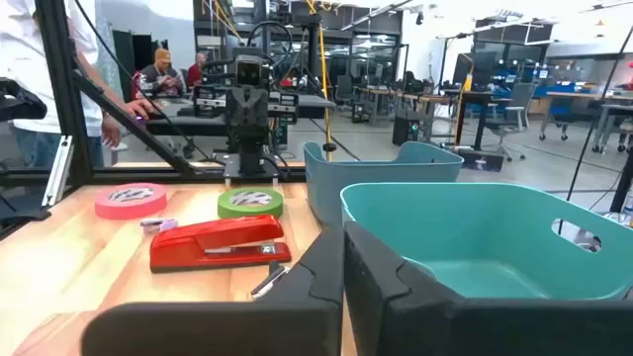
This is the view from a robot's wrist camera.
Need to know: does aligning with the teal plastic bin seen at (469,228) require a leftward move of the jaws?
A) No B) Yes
A
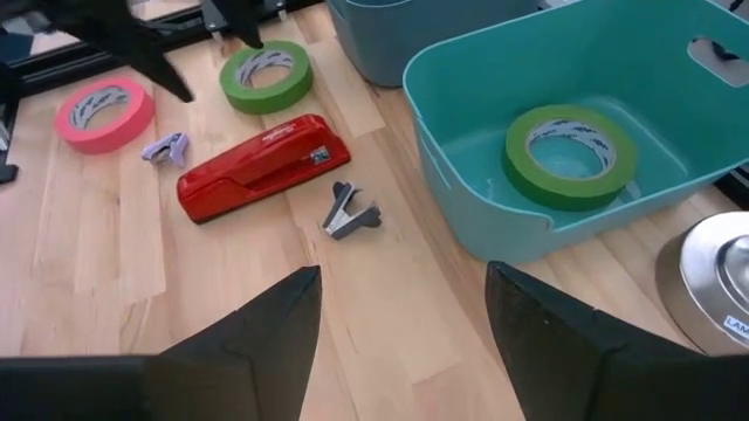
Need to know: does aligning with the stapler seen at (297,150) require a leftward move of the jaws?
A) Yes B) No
A
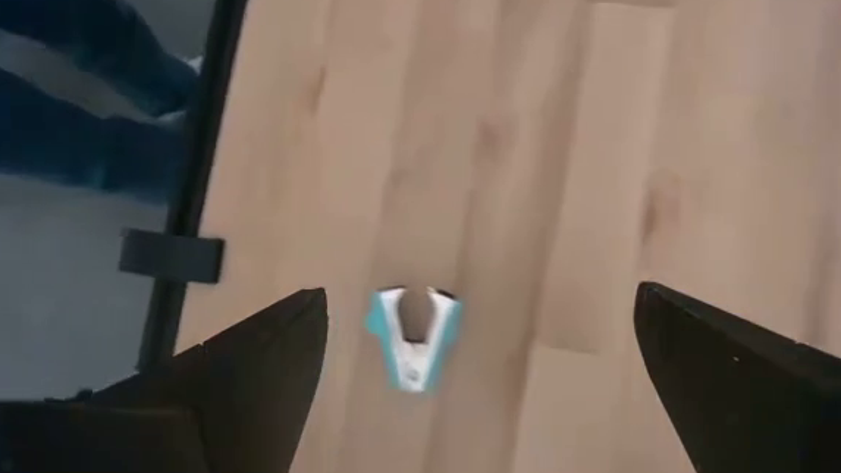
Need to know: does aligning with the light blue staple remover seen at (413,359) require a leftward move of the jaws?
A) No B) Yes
B
